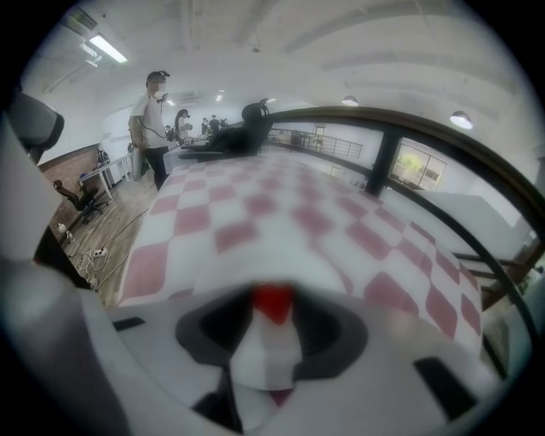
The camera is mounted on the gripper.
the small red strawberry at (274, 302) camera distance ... 9.3 centimetres
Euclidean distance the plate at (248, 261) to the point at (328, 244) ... 11.2 centimetres
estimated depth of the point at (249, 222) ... 20.6 centimetres
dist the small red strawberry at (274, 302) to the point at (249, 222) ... 13.4 centimetres
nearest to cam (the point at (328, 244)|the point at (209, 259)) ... the point at (209, 259)
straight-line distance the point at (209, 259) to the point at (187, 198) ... 19.0 centimetres
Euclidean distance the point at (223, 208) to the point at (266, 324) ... 20.2 centimetres
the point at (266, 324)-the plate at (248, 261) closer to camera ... the point at (266, 324)
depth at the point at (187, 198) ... 25.9 centimetres
